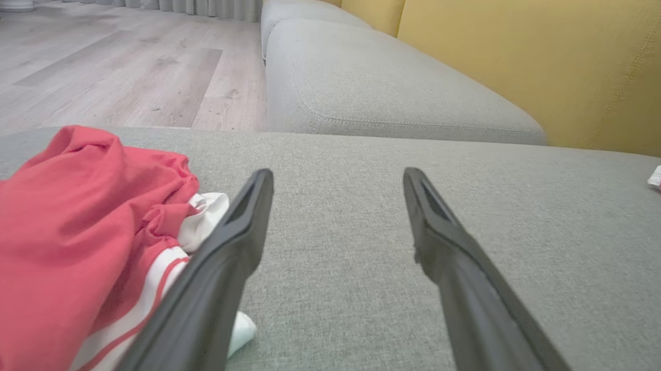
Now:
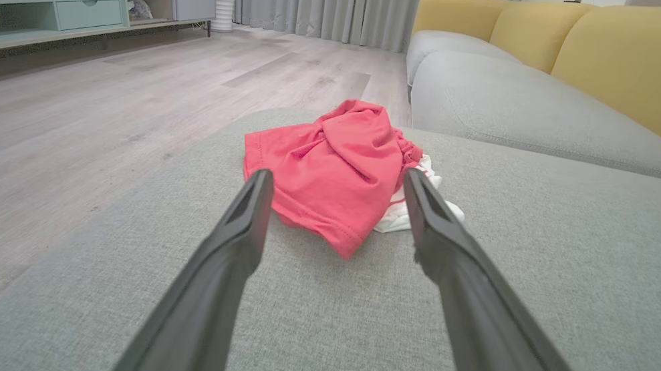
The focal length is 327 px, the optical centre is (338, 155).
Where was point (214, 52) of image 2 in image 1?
[5, 40]
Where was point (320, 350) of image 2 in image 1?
out of view
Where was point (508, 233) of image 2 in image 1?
[330, 321]
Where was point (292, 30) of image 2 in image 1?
[121, 2]
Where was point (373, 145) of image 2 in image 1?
[62, 235]
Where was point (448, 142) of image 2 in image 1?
[268, 152]
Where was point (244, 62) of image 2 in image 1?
[50, 49]
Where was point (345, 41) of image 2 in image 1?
[191, 12]
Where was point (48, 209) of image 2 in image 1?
out of view
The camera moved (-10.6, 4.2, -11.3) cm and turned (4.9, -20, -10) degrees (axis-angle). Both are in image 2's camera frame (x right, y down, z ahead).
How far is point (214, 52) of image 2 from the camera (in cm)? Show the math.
Match in image 1: (5, 40)
Lens distortion: too large to triangulate
Depth ≈ 236.2 cm
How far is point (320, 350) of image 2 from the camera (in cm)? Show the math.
Match in image 1: out of view, so can't triangulate
Depth ≈ 18.0 cm
